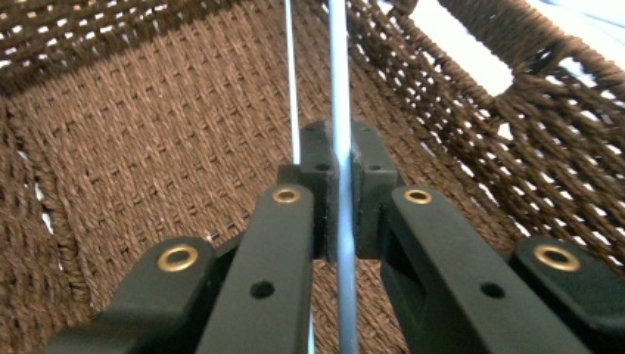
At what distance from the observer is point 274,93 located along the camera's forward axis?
0.247m

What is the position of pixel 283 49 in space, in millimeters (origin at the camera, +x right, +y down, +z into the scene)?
(-24, -106, 266)

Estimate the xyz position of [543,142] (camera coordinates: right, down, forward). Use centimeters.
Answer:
(12.6, -1.9, 17.4)

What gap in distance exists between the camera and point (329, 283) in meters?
0.197

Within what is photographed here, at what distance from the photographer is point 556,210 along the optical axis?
0.604 ft

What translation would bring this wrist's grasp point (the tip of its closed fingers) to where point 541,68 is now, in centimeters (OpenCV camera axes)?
(10.9, -4.9, 5.0)

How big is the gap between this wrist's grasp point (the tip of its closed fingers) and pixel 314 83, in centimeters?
16.3

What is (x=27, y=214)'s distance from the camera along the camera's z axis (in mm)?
176

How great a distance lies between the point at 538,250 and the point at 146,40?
0.288 m

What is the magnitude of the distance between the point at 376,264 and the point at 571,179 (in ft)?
0.383

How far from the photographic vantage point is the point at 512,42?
0.163 metres

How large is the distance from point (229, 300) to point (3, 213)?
0.174 m

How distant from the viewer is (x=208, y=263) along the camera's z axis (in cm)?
6.2

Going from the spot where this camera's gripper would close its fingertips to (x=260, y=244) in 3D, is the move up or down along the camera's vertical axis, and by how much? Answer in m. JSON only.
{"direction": "down", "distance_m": 0.018}

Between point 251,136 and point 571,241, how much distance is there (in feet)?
0.700

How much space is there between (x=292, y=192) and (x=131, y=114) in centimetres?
19.8

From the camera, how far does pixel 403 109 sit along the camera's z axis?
252 mm

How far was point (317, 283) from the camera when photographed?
0.644ft

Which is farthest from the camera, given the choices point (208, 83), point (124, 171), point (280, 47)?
point (280, 47)

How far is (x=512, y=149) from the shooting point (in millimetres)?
190

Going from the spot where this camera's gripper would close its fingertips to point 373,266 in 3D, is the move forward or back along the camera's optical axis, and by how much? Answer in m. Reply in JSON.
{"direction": "forward", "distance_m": 0.095}

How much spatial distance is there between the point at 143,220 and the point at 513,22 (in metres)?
0.235

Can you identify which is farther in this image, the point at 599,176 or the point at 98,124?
the point at 98,124

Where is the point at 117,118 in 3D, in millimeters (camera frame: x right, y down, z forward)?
(-138, -41, 225)

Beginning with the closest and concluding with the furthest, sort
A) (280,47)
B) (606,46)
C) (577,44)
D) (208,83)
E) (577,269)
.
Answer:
(577,269) < (577,44) < (208,83) < (280,47) < (606,46)

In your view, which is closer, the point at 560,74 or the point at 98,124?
the point at 560,74
